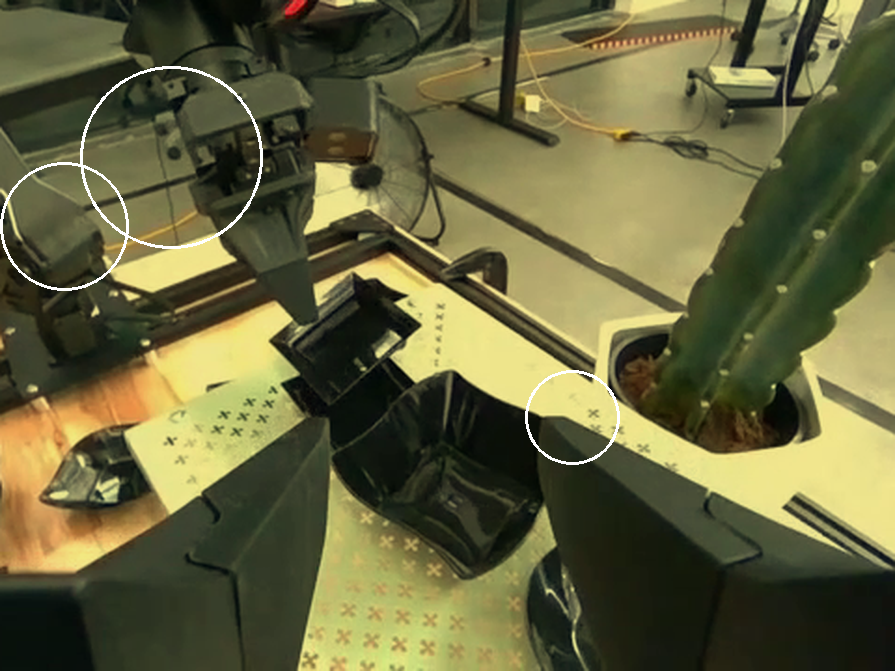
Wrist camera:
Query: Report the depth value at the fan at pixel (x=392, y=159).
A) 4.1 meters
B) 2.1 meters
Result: B
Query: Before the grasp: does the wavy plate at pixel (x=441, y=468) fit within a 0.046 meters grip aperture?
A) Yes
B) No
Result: B
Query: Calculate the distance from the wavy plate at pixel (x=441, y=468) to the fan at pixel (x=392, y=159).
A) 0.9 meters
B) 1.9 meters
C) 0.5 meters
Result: B
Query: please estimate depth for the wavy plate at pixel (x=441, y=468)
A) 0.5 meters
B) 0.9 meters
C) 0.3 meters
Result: C
